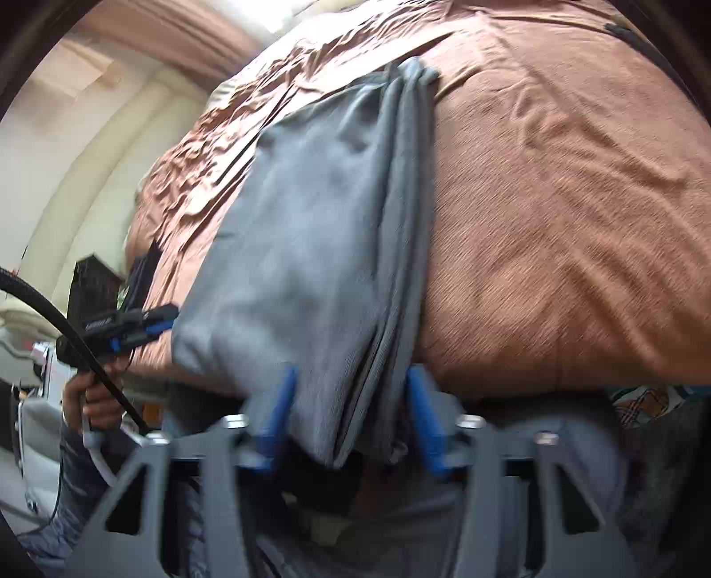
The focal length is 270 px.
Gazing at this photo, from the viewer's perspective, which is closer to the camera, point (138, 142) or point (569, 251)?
point (569, 251)

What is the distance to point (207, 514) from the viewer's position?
4.0 cm

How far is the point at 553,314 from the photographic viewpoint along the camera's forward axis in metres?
0.094

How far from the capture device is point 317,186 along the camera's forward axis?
0.613ft

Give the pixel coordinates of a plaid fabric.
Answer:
[645, 400]

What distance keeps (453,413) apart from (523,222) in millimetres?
93

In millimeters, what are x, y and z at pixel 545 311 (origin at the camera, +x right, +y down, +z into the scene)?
(79, 5, 95)

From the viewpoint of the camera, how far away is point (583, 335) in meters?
0.086

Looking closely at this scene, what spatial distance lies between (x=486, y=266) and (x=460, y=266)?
0.012m

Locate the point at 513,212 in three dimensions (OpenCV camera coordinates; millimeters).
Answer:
(77, -42, 115)

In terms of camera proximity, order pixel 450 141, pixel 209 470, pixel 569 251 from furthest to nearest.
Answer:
pixel 450 141
pixel 569 251
pixel 209 470

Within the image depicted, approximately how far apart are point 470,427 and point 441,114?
0.199m

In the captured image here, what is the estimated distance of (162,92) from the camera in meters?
1.135

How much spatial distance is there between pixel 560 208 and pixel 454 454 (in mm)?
117

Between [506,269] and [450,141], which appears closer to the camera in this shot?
[506,269]

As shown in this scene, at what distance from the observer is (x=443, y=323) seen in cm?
11.8

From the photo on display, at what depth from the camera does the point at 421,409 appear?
8.4cm

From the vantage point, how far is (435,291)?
0.123 metres
